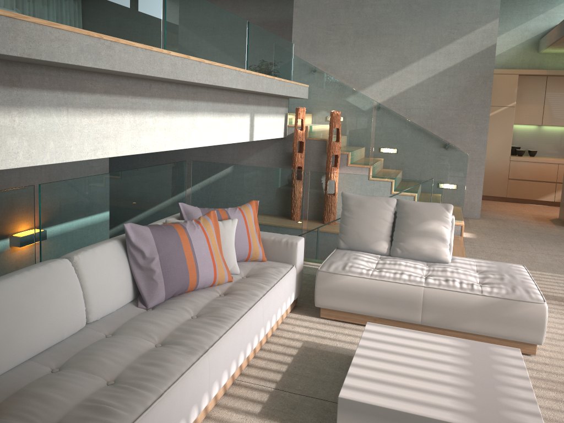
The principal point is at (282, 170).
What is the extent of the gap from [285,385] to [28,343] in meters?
1.39

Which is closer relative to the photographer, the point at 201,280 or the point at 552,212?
the point at 201,280

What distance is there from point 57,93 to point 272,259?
1958 mm

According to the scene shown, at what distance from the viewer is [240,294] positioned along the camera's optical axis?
310 centimetres

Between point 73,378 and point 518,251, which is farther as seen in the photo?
point 518,251

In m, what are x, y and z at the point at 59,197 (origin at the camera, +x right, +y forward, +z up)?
(-1.68, 3.68, -0.20)

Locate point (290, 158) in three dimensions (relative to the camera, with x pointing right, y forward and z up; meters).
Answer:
(0.13, 7.26, 0.18)

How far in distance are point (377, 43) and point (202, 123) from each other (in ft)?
14.5

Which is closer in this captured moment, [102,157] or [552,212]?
[102,157]

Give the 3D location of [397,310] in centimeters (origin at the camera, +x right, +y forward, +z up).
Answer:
(84, 351, -101)

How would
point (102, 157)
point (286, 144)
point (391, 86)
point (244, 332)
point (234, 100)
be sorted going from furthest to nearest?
point (391, 86), point (286, 144), point (234, 100), point (102, 157), point (244, 332)

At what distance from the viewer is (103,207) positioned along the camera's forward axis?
13.7 ft

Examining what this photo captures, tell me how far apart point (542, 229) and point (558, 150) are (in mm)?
3265

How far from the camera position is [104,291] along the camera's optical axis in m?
2.71

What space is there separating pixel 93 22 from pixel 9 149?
957 millimetres

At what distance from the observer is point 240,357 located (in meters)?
2.77

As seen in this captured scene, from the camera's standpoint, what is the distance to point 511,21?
977 cm

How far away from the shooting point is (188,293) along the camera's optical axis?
3.07m

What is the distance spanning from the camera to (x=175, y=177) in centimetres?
528

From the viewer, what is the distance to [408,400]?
2.30 m

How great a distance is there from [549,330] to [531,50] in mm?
7584

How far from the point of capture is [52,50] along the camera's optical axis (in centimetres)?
247

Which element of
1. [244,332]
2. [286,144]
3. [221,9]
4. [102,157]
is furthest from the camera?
[286,144]
